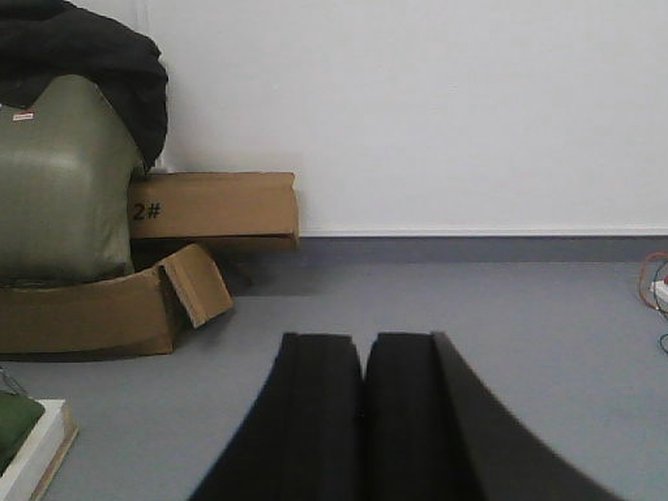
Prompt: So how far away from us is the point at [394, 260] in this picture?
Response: Roughly 224.8 centimetres.

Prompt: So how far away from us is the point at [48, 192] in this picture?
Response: Roughly 159.8 centimetres.

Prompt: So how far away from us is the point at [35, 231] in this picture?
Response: Roughly 158.5 centimetres.

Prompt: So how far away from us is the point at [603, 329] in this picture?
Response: Roughly 183.3 centimetres.

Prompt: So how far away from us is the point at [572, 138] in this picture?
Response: Roughly 205.0 centimetres.

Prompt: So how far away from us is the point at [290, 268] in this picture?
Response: Roughly 223.1 centimetres.

